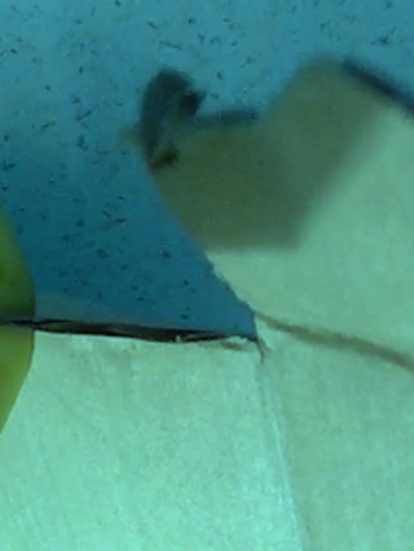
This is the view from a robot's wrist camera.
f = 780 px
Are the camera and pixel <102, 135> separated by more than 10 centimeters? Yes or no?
Yes
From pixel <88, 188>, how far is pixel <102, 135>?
They're about 1.9 centimeters apart.
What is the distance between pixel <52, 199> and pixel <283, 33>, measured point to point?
About 10.3 centimeters, straight-line.
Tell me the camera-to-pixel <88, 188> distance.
Maybe 28.8 centimeters.
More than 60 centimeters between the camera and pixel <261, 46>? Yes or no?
No
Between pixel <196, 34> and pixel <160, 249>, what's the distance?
Straight line: 7.9 centimeters.
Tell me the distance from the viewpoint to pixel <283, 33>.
That's 28.4 centimeters.
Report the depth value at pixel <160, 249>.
Roughly 29.7 centimeters from the viewpoint.
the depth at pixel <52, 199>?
The camera is 28.8 centimeters from pixel <52, 199>.
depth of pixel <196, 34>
It's roughly 28.0 centimeters from the lens.
